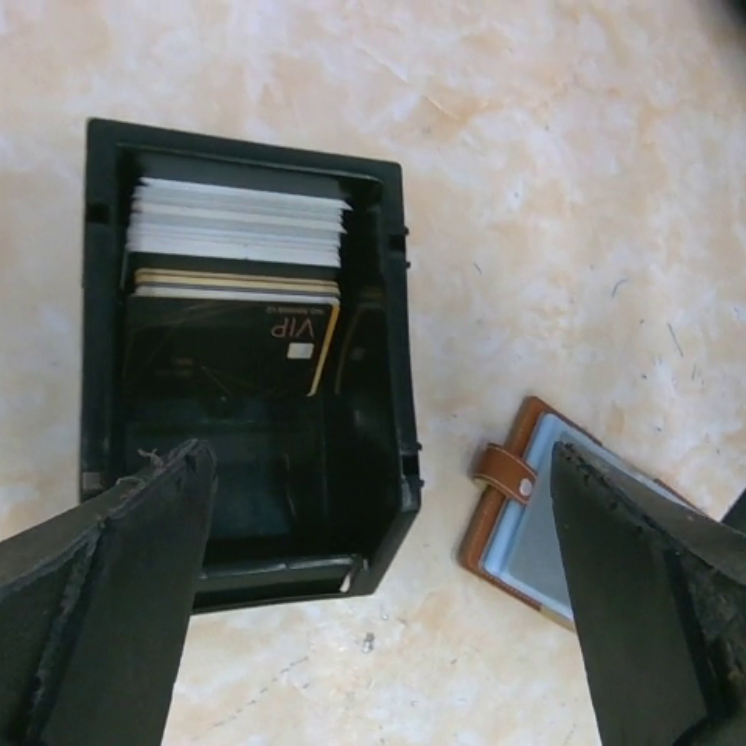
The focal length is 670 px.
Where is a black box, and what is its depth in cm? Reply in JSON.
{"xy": [317, 501], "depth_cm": 31.9}
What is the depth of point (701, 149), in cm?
47.2
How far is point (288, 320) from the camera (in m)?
0.290
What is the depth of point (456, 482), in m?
0.355
